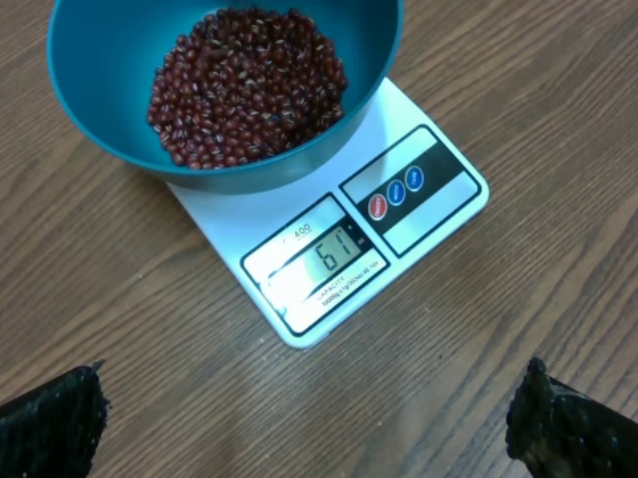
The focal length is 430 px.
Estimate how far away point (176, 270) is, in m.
0.269
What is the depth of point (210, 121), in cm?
24.9
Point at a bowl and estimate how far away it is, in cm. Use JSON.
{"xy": [88, 60], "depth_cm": 21.9}
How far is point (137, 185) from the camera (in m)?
0.290
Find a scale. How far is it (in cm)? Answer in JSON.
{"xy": [227, 219], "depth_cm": 25.5}
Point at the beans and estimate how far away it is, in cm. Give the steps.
Position in the image: (247, 86)
Endpoints: (151, 125), (332, 45)
Size in pixels = √((332 - 151)² + (125 - 45)²) = 198 px
True size ≈ 11.7 cm
Distance = focal length · true size / size in pixels = 430 · 11.7 / 198 = 25.4 cm
